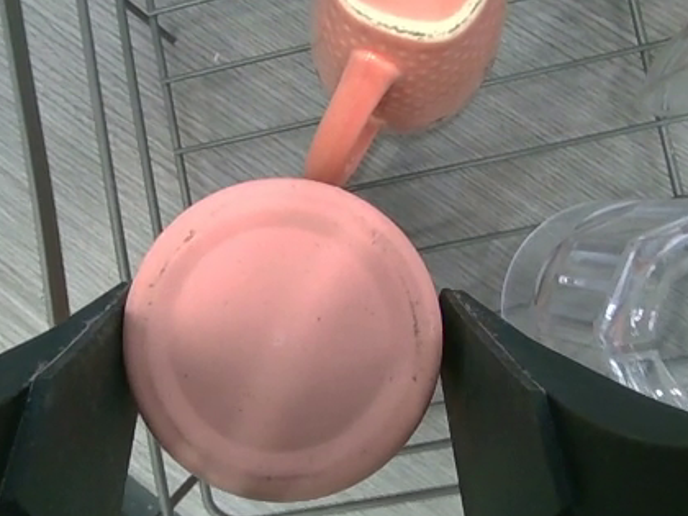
Can you tell me which is farther away, the spot at x=194, y=259 or the spot at x=69, y=200?
the spot at x=69, y=200
What's the distance from my viewpoint to the spot at x=239, y=488, in centimetres? No need to be exact. Don't use digits.
twelve centimetres
Tell me how far into the scene the spot at x=403, y=95 sits, measured from the camera. (in centimetres) No need to be exact. Don't use digits.
twenty centimetres
